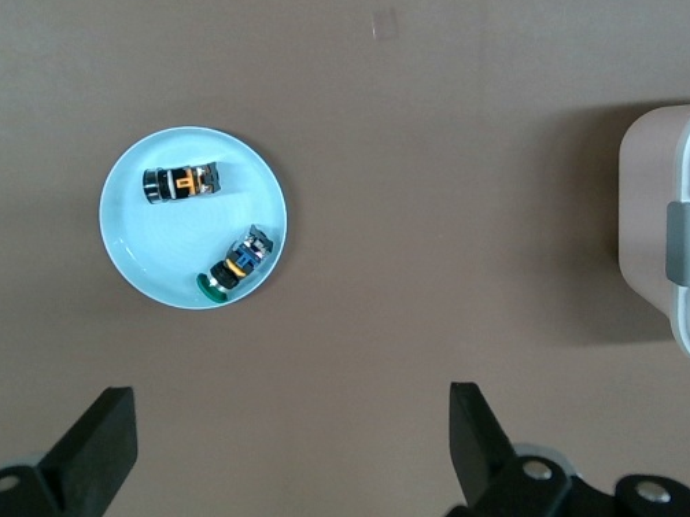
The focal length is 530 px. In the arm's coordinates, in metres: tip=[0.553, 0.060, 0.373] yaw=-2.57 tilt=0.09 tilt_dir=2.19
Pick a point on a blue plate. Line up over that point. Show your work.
Blue plate: pixel (165, 243)
Going straight down, the gripper lands at: (317, 189)
Offset right in the image ≈ -0.157 m
Offset up in the image ≈ -0.051 m
Image right, in the arm's axes = (cos(yaw), sin(yaw)) = (cos(-2.57), sin(-2.57)) = (-0.841, -0.541)
Image up, in the arm's axes = (-sin(yaw), cos(yaw)) = (0.541, -0.841)
Move = offset right · image right + offset up · image up = -0.157 · (-0.841, -0.541) + (-0.051) · (0.541, -0.841) = (0.104, 0.128) m
Target = tip + move = (0.553, 0.060) + (0.104, 0.128) = (0.657, 0.188) m
Length of the move = √(0.104² + 0.128²) = 0.165 m
Lined up before moving (within 0.02 m)? 0.165 ≥ 0.02, so no
